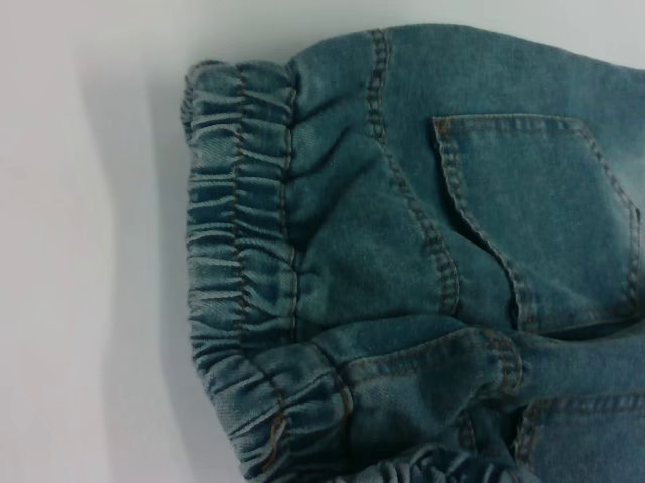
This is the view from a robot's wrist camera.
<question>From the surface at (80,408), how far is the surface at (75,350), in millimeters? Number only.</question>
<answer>19</answer>
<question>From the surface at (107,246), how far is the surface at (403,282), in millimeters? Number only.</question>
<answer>115</answer>
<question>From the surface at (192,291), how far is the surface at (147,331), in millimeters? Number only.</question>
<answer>21</answer>
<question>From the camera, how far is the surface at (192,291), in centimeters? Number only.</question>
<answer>22.2</answer>
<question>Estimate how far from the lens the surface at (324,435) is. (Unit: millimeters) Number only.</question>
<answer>217</answer>
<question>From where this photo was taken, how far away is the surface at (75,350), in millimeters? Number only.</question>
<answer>206</answer>
